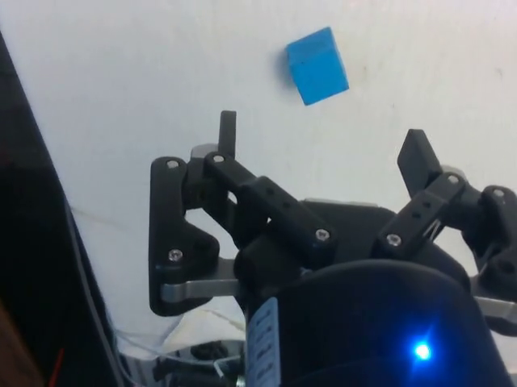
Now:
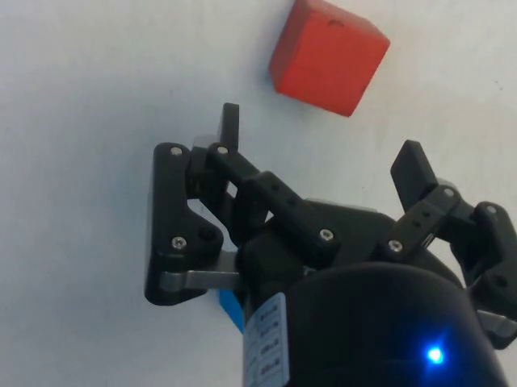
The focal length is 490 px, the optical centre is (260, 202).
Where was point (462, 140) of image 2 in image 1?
out of view
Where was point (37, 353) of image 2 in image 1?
[140, 121]
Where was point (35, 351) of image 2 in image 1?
[138, 119]
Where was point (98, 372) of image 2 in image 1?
[184, 144]
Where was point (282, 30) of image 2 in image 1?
out of view
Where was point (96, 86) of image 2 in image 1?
out of view
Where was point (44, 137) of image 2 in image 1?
out of view
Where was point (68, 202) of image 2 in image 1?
out of view
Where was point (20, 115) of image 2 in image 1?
out of view
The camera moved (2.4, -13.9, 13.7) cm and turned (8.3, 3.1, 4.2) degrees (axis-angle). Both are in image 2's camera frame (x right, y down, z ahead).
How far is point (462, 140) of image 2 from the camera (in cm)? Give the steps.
In image 1: out of view, so can't triangulate
Depth ≈ 36.7 cm
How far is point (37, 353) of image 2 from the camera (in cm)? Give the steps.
In image 1: (140, 121)
Lens distortion: small
Without the rotation = (140, 121) rotated by (-8.3, -3.1, -4.2) degrees = (110, 202)
Disparity in y = 202 - 353 = -151 px
Pixels from centre = 202 - 202 = 0 px
Depth = (focal length × move down - pixels from centre × move ahead) / disparity = (490 × (-13.9) - 0 × 13.7) / (-151) = (-6811 - 0) / (-151) = -6811 / (-151) = 45.1 cm
